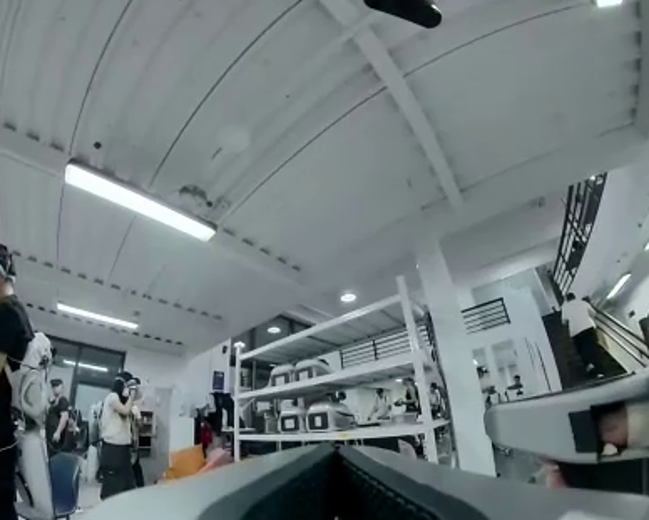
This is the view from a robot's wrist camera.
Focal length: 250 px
The nearer to the camera, of pixel 375,141 and pixel 143,300, is pixel 375,141.
Pixel 117,223 appears at a camera distance of 2.15 m.
From where the picture was taken, pixel 117,254 is about 2.48 m away.
Pixel 442,159 appears at a camera distance of 1.78 m.
In this photo, of pixel 186,280 and pixel 460,111, the more distant one is pixel 186,280.
In the real scene, pixel 375,141 and pixel 186,280 are separated by 2.70 m, point to point.
